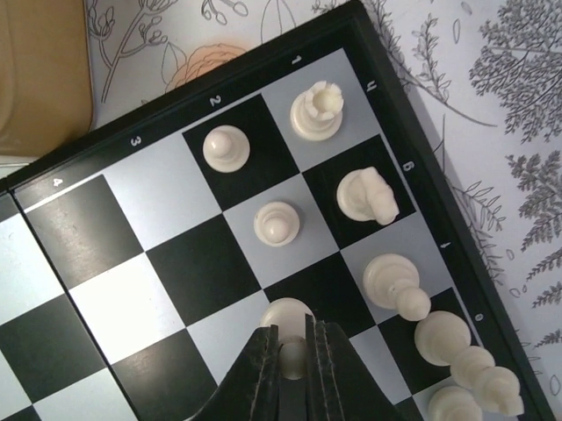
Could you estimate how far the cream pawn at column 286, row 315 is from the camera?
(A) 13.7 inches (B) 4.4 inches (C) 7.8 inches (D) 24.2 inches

(B)

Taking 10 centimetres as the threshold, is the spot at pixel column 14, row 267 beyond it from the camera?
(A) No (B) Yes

(B)

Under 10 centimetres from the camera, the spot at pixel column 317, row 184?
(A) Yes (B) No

(B)

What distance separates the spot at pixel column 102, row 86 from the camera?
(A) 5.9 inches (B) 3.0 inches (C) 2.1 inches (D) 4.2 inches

(A)

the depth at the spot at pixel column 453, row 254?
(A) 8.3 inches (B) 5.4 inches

(B)

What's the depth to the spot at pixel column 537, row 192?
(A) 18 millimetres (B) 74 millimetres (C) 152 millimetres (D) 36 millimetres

(C)

